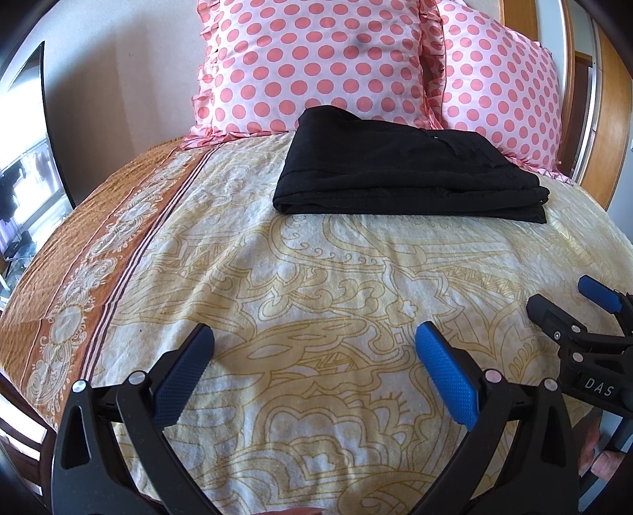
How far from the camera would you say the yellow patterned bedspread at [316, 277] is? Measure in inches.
Roughly 5.5 in.

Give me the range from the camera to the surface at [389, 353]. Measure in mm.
The camera is 105 mm from the surface at [389, 353].

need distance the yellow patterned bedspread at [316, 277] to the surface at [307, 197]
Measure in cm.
Roughly 6.9 cm in a straight line.

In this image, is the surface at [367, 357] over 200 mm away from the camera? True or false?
False

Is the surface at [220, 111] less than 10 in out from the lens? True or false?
False

